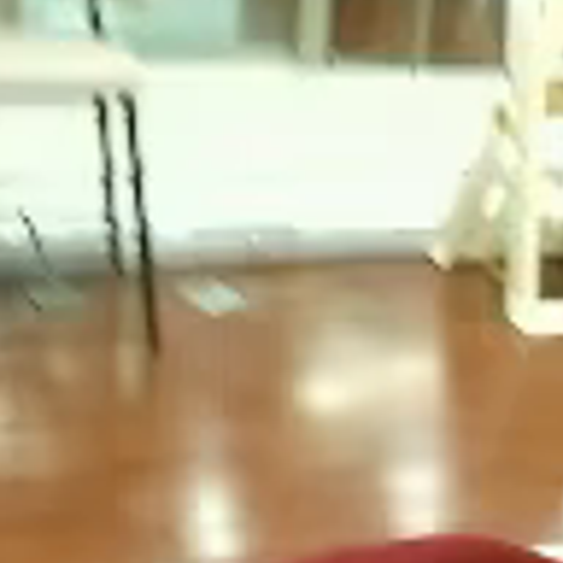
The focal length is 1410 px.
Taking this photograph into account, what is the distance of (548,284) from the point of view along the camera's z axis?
2829mm

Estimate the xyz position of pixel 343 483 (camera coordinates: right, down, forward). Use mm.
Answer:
(91, 299, 2067)

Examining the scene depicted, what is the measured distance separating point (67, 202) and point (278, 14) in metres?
0.70

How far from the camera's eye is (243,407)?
227.1cm

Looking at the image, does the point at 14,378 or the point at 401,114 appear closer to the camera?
the point at 14,378

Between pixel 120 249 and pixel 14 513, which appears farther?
pixel 120 249

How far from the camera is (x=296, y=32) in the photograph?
124.58 inches

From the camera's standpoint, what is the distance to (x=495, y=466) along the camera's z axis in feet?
7.07

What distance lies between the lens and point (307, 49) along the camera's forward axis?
10.452 ft

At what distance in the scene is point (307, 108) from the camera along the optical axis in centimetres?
311.0

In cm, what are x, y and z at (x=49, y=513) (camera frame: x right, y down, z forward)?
(-31.8, 31.7, 192.3)

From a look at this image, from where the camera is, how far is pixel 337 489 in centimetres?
204.5

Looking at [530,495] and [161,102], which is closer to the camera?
[530,495]

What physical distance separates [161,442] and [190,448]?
0.151 ft

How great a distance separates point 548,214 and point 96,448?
0.98 m

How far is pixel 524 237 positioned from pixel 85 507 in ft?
3.46

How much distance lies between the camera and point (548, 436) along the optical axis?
226.1 centimetres

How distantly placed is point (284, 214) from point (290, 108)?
0.23 m

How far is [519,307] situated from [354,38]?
85.2cm

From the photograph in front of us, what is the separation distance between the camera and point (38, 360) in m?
2.36

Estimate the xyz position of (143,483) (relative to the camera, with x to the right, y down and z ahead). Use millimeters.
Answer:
(-199, 291, 2021)
